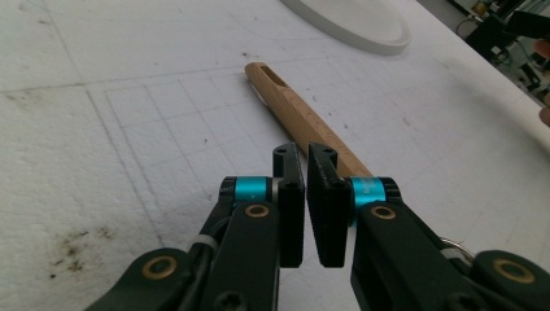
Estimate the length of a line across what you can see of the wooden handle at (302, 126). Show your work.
Actual size ≈ 1.9 cm
Edge pixels: (292, 136), (315, 114)
Size in the image = √((315 - 292)² + (136 - 114)²) = 32 px
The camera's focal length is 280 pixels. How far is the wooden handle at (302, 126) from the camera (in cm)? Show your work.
Depth = focal length · actual size / size in the image = 280 · 1.9 / 32 = 16.6 cm
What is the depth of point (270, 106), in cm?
17.5
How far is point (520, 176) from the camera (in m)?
0.275
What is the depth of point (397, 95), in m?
0.268
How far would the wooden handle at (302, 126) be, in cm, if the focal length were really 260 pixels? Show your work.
Depth = focal length · actual size / size in the image = 260 · 1.9 / 32 = 15.4 cm
